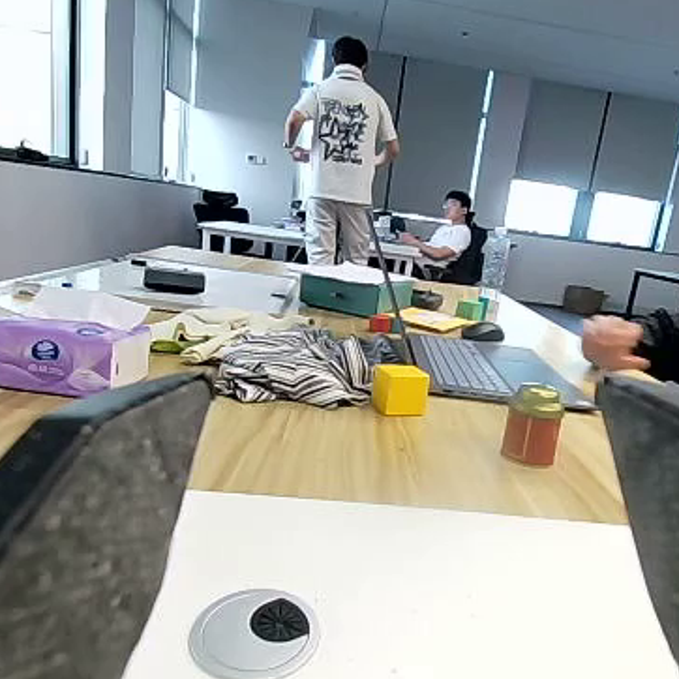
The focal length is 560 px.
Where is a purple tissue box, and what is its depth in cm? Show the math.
Pixel: (29, 355)
Edges: (61, 394), (67, 321)
Apparent size = sqrt((67 - 61)**2 + (394 - 321)**2) = 73 px
Real size ~ 6.9 cm
Depth = focal length * real size / apparent size = 560 * 6.9 / 73 = 52.9 cm
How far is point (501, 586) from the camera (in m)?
0.327
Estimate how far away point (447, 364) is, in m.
0.806
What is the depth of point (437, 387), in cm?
69.9
